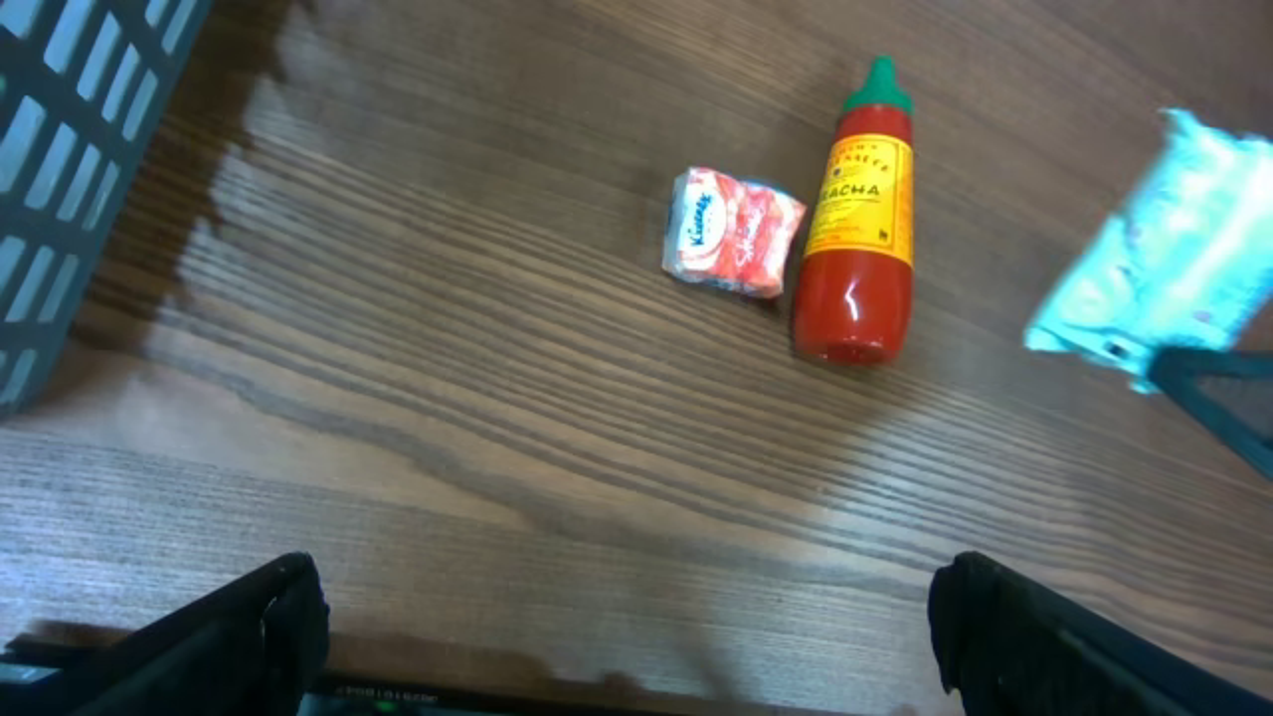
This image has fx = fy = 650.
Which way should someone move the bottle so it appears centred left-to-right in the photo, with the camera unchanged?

Left.

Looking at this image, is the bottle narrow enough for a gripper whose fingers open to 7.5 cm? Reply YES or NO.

YES.

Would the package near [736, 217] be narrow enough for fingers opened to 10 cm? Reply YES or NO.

YES.

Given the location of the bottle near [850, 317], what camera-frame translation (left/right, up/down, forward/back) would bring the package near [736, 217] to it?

Right: 5.9 cm; down: 5.2 cm; forward: 0.1 cm.

